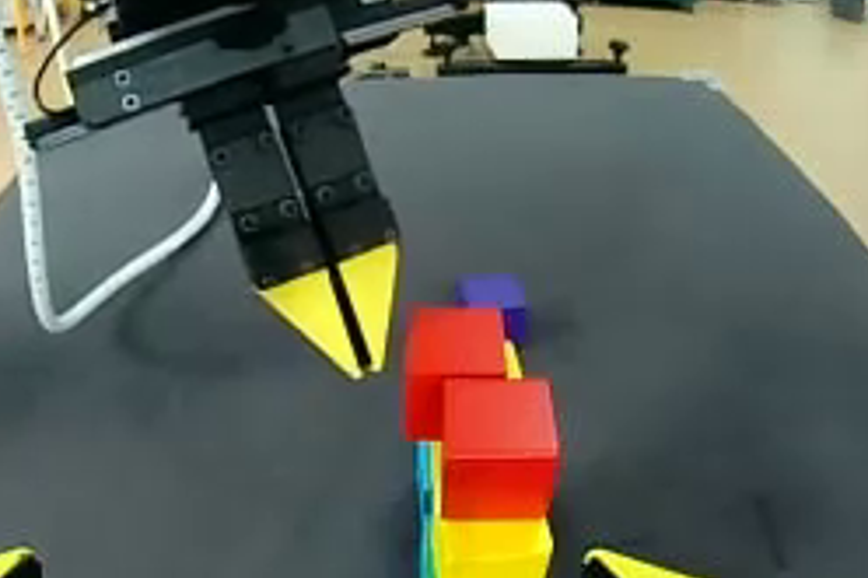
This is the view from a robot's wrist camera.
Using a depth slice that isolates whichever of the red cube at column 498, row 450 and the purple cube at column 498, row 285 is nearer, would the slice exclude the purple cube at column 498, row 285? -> Yes
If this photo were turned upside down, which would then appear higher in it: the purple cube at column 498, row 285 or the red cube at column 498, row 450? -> The red cube
